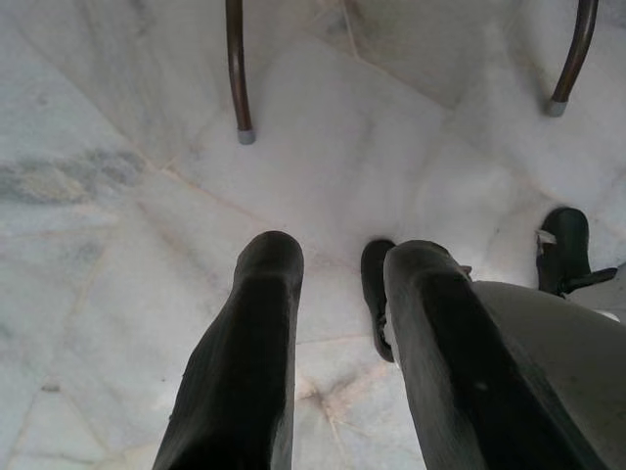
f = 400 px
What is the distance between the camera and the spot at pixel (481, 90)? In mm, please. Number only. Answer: 585
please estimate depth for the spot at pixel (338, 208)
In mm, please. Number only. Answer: 608
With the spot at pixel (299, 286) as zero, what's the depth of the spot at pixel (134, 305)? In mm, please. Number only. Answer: 550
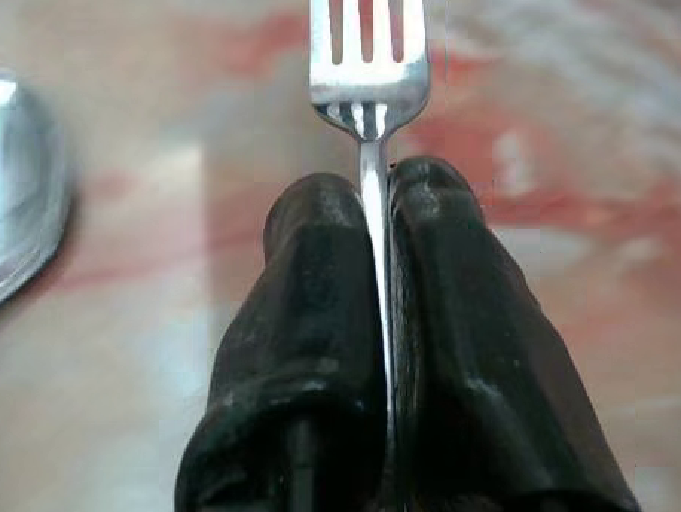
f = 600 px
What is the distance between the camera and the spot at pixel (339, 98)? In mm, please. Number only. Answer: 119
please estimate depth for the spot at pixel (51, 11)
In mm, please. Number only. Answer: 168
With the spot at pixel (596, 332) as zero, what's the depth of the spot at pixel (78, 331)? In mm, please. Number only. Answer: -23
